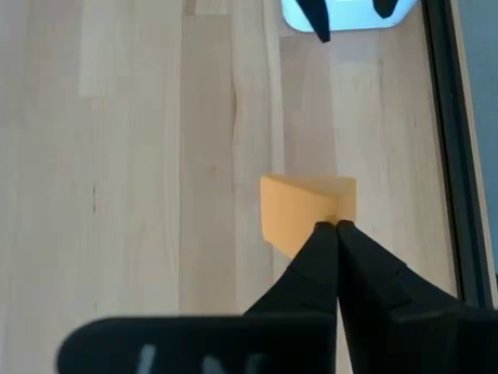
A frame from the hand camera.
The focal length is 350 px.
Across and up/down, how far is the orange block at (303, 201) from where the TCP is pointing?

In the wrist camera view, aligning the jaws with the orange block at (303, 201) takes a move of 0.9 centimetres to the left and 0.0 centimetres up.

What is the distance between the camera and the orange block at (303, 201)?

In camera coordinates, the orange block at (303, 201) has a depth of 13.9 centimetres.

